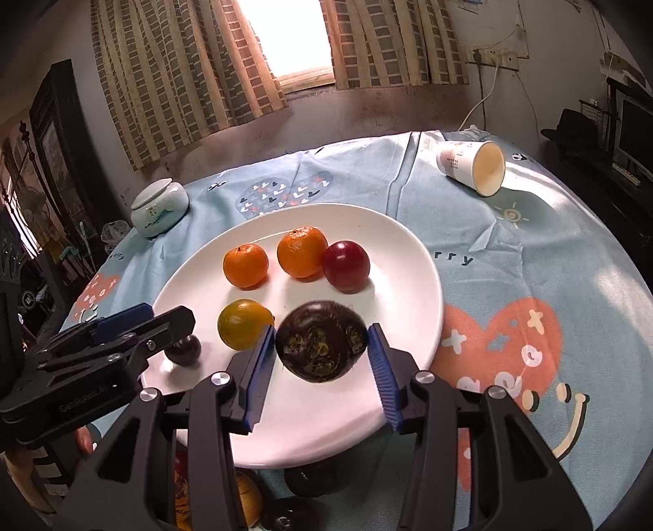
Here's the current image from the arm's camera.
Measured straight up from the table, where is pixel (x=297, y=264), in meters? 0.024 meters.
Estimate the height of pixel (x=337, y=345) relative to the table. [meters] 0.064 meters.
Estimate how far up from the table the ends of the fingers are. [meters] 0.049 meters.
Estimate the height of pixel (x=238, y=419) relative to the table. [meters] 0.096 meters.
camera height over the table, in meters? 0.161 meters.
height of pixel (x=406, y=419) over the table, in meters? 0.083 meters.
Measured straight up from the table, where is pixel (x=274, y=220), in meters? 0.021 meters.
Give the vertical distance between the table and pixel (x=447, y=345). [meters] 0.000 meters.
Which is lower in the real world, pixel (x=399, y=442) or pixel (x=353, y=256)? Pixel (x=399, y=442).
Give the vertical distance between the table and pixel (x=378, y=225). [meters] 0.020 meters.
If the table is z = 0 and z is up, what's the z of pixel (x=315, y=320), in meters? 0.073 meters.
